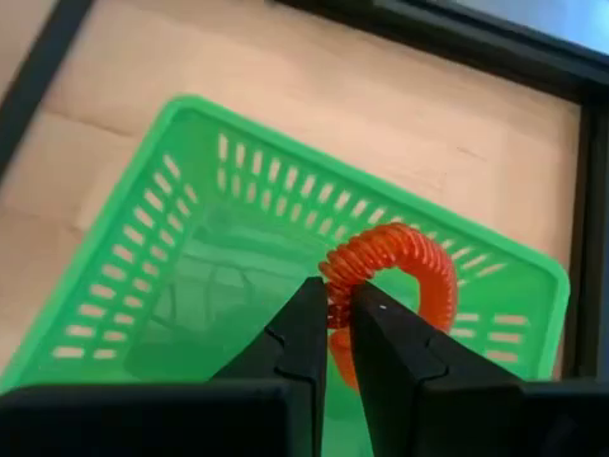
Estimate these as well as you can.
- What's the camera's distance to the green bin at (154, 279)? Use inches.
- 6.8 in
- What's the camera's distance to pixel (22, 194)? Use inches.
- 7.1 in
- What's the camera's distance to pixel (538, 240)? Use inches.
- 8.4 in
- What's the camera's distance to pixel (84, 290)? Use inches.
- 5.0 in
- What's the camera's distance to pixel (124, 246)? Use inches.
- 5.5 in
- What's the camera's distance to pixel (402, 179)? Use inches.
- 8.3 in
